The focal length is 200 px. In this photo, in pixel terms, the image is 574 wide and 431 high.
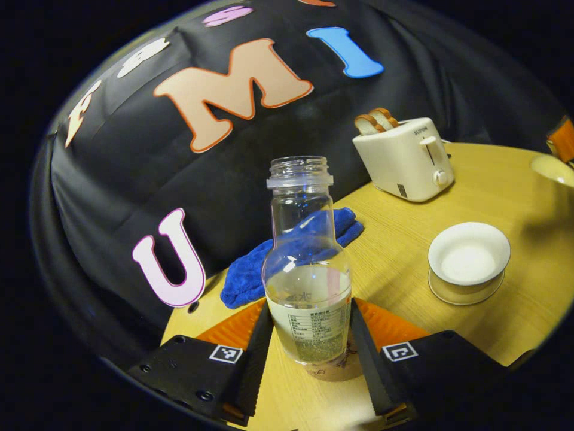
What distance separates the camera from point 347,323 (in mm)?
111

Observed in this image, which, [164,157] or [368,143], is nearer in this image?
[368,143]

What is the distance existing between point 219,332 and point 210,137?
0.460m

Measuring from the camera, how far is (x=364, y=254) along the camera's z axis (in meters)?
0.274

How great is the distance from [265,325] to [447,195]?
0.378m

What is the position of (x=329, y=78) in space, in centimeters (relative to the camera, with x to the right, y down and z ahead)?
(9.7, -42.4, 38.2)

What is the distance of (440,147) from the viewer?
0.773ft

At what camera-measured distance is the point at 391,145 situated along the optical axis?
26.3 cm

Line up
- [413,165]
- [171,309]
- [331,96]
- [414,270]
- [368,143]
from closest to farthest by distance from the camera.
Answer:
1. [414,270]
2. [413,165]
3. [368,143]
4. [331,96]
5. [171,309]

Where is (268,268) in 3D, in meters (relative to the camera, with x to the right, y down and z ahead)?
(-0.011, 0.036, 0.110)

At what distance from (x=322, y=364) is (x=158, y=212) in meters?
0.557

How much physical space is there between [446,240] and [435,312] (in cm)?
8.4

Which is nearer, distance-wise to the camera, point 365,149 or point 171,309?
point 365,149

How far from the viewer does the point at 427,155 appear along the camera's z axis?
0.242 metres

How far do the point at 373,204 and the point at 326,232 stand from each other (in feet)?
1.142

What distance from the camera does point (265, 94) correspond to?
0.384 meters

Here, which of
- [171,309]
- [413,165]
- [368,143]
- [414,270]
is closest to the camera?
[414,270]

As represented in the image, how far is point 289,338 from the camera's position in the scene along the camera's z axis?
105 mm

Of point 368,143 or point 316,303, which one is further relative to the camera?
point 368,143

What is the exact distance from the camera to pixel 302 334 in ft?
0.326

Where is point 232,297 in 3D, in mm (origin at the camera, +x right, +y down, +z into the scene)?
(-112, 181, 334)

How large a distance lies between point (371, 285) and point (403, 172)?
0.217 metres

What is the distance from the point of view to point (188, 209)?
477 mm
